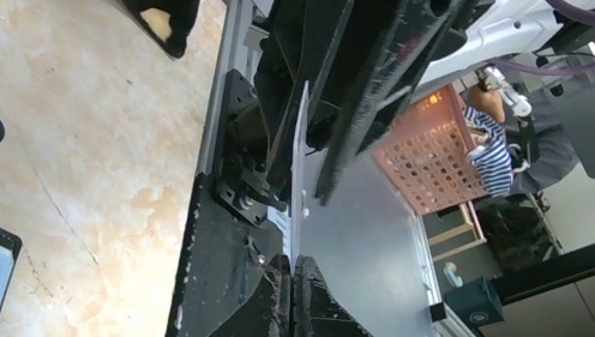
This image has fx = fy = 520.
Query: Estimate how far from the lens point <292, 298> is. [metres]
Result: 0.109 metres
Query: If you stretched a string from point <586, 102> straight to point <142, 43>, how long would it be in metres?
Result: 0.869 metres
Query: Point <130, 265> is how far from point <450, 228> in metres?
Result: 3.277 metres
Query: what depth is point <450, 228> at
[metres]
Result: 3.396 metres
Query: What's the range from the camera to point <558, 330> in metres?
Result: 4.513 metres
